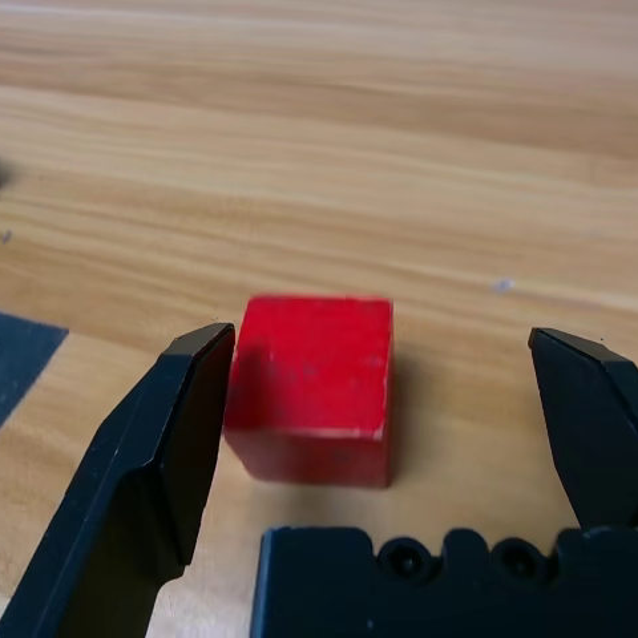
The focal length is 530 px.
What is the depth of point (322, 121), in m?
0.247
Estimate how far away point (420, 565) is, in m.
0.061
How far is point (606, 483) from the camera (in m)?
0.091
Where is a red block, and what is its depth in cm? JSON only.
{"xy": [309, 391], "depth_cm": 12.1}
